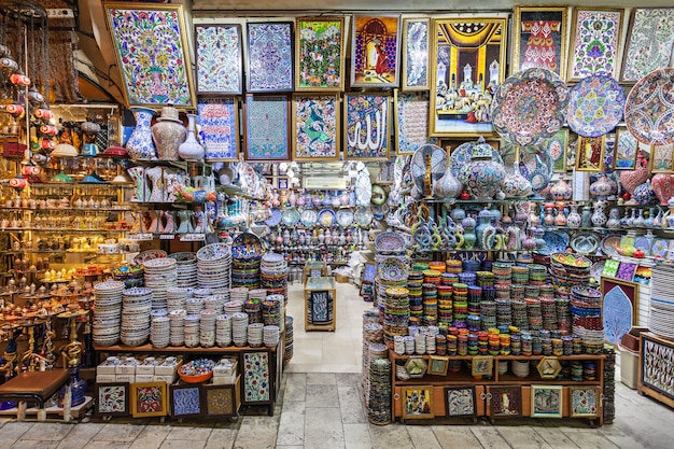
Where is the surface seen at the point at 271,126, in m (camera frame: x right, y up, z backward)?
(-0.60, 0.91, -3.22)

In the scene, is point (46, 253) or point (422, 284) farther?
point (46, 253)

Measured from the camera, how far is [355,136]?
10.6ft

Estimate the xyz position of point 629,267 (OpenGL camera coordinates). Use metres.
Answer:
(3.41, -0.50, -4.05)

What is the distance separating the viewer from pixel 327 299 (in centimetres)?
477

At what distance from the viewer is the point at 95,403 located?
2.58m

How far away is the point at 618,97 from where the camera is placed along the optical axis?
2934 mm

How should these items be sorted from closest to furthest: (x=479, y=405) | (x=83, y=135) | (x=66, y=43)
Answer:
(x=479, y=405), (x=66, y=43), (x=83, y=135)

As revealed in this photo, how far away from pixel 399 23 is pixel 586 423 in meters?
3.54

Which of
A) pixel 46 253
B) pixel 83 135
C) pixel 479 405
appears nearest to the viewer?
pixel 479 405

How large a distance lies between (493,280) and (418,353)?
86cm

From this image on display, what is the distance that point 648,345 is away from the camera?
9.76ft

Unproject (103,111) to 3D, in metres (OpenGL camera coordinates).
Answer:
(-2.77, 1.34, -4.12)

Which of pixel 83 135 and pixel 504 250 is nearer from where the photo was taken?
pixel 504 250

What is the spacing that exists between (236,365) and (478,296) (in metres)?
2.00

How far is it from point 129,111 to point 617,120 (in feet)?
14.6

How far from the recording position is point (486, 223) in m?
3.08

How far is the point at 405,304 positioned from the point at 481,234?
991 mm

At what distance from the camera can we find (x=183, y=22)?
288 centimetres

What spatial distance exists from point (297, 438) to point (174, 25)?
3368mm

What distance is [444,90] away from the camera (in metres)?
3.09

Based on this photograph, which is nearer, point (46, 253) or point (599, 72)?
point (599, 72)

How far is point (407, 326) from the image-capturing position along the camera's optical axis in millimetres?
2732
